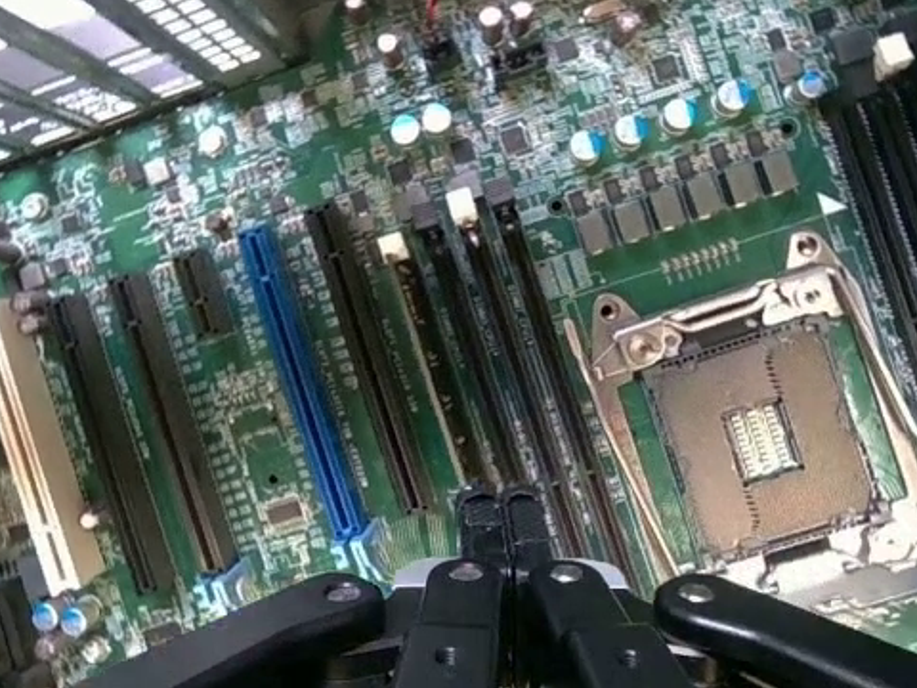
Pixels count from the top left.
1. Would you mind estimating how wide the empty processor socket at (768, 429) is in mm? Digits only.
48
